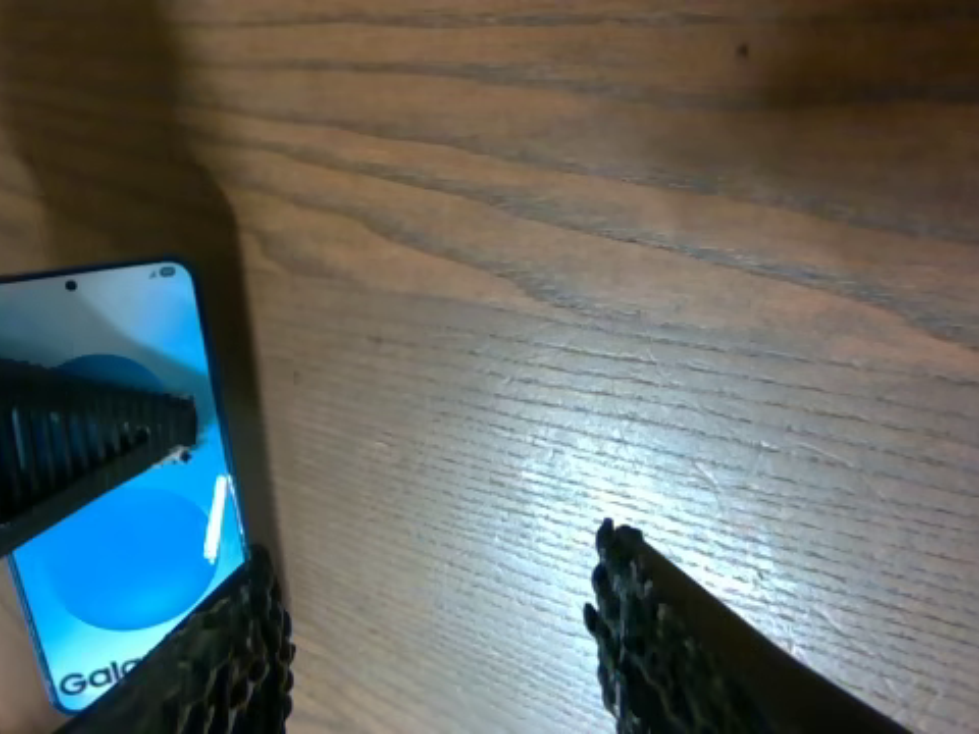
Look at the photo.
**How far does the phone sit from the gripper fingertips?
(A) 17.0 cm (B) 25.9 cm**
A

